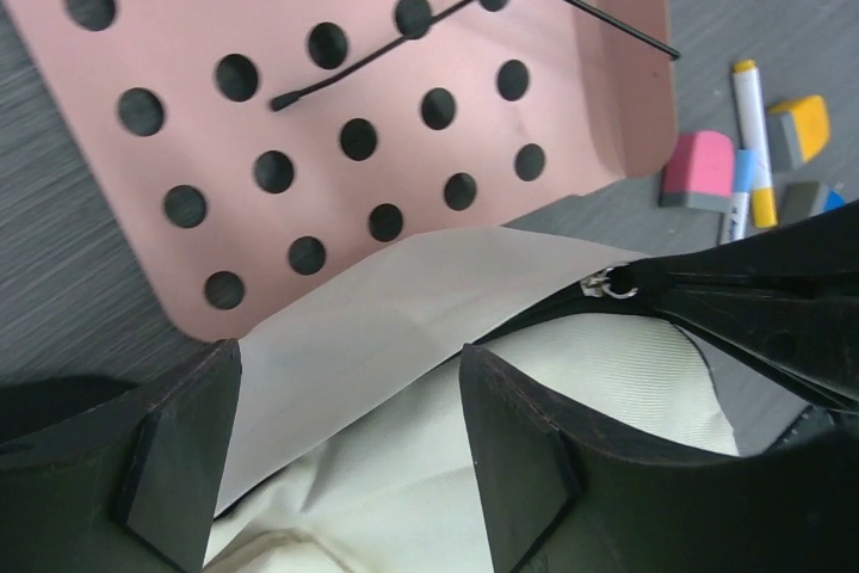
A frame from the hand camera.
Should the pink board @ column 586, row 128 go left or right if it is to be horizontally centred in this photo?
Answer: left
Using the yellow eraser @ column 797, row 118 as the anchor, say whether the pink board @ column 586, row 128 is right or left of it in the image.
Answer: left
